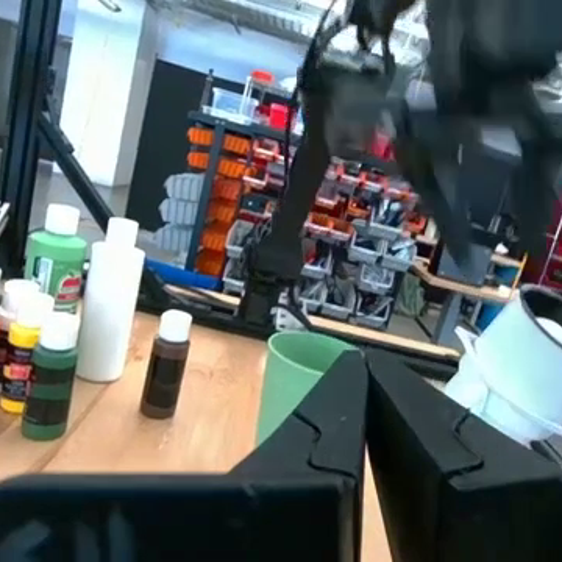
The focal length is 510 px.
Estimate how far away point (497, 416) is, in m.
0.442
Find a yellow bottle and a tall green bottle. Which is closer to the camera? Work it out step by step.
Yellow bottle: at (36, 305), depth ~ 41.4 cm
Tall green bottle: at (56, 248), depth ~ 46.2 cm
Compare the depths: 41.4 < 46.2
Closer: yellow bottle
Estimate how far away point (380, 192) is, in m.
2.246
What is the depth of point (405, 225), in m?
2.298
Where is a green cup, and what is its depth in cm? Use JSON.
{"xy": [303, 348], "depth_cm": 43.2}
